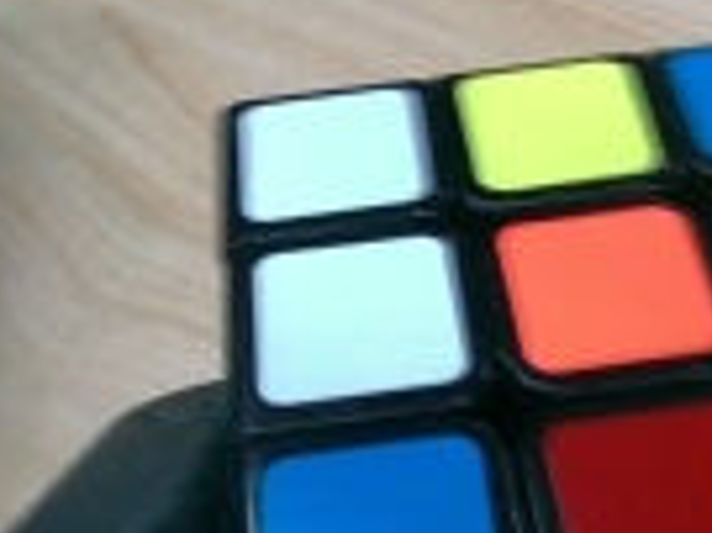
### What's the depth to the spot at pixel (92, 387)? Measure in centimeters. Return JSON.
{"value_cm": 15.8}

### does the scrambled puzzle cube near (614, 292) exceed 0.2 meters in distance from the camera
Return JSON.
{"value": false}

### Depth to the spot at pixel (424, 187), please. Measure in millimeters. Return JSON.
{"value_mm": 89}

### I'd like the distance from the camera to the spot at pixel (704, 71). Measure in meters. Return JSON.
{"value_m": 0.094}

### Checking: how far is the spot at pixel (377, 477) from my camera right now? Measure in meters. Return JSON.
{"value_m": 0.072}

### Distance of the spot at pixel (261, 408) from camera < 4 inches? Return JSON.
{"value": true}

